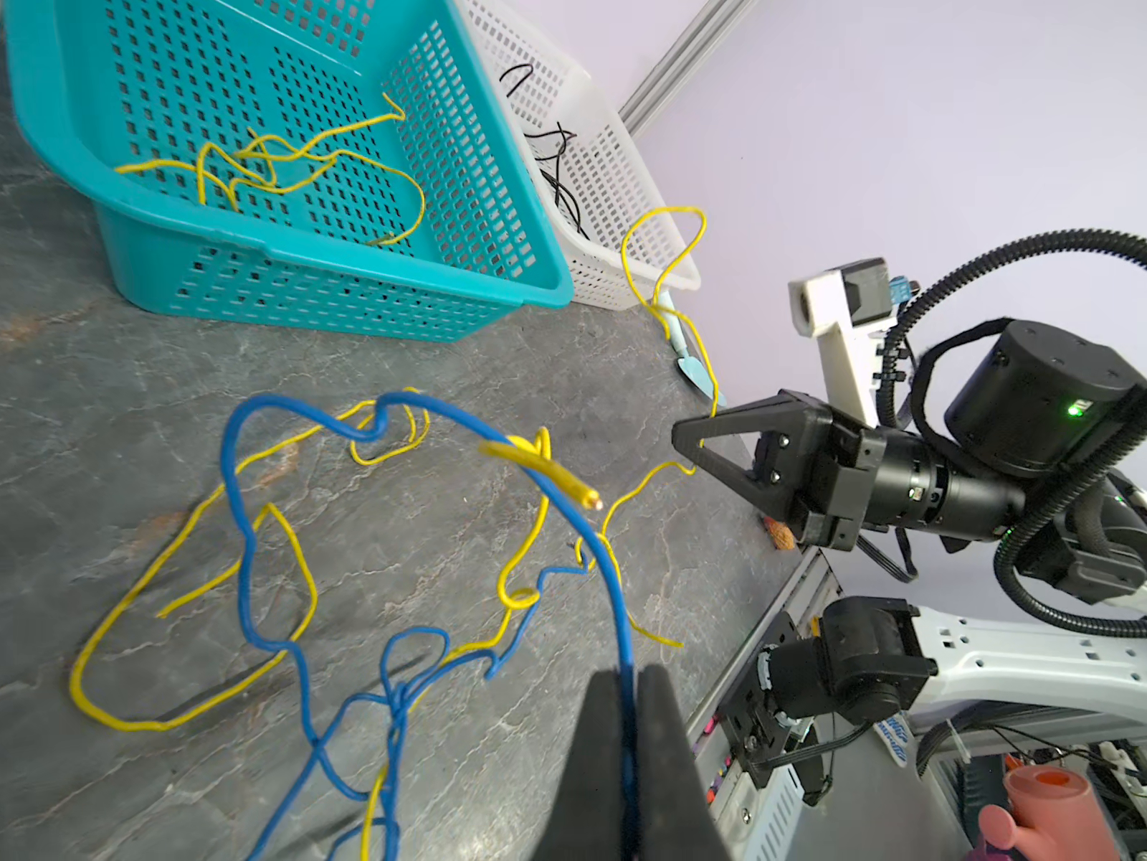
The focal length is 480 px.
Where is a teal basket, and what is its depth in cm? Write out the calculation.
Position in the image: (138, 79)
Edges: (54, 170), (525, 170)
Size in pixels = 525 - 54 = 471 px
Physical size ≈ 27.2 cm
Depth = focal length × physical size / size in pixels = 480 × 27.2 / 471 = 27.7 cm
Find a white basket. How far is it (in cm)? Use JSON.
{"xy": [606, 177], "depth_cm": 64.7}
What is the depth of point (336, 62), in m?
0.436
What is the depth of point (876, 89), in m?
0.656
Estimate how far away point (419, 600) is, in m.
0.282
